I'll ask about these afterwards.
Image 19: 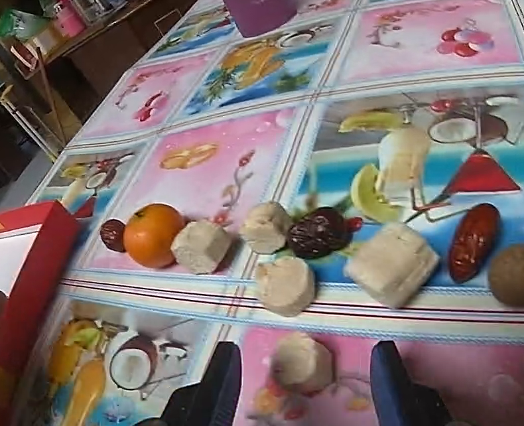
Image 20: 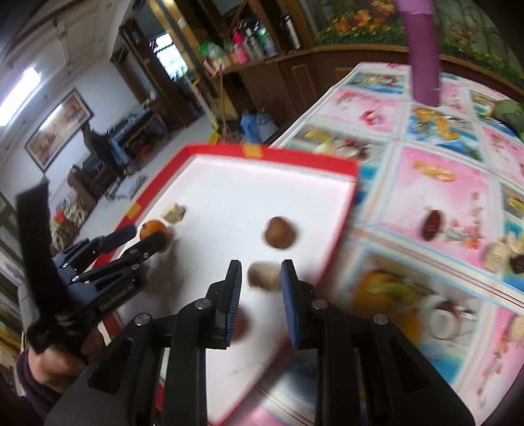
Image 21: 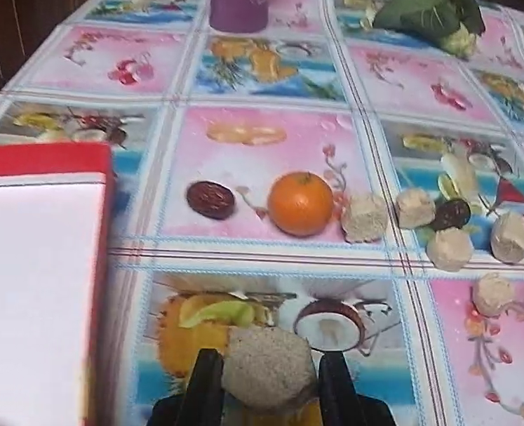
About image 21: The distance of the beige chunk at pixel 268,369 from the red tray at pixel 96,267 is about 9.5 cm.
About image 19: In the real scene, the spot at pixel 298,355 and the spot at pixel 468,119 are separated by 14.7 cm, point to point.
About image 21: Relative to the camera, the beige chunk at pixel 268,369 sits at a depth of 12.2 cm.
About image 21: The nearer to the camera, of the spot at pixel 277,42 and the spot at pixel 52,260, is the spot at pixel 52,260.
